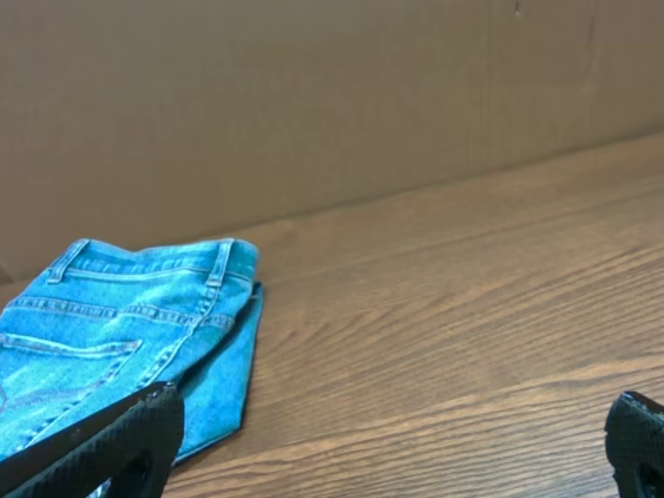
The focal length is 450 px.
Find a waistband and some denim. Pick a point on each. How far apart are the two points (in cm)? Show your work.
Waistband: pixel (226, 256), depth ≈ 40.7 cm
Denim: pixel (127, 318), depth ≈ 37.4 cm
Offset across the image ≈ 8.8 cm
Depth offset = 40.7 - 37.4 = 3.3 cm
Total distance = √(offset across the image² + depth offset²) = √(8.8² + 3.3²) = 9.4 cm
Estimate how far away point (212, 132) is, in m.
0.543
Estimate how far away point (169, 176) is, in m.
0.564
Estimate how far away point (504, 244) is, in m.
0.463
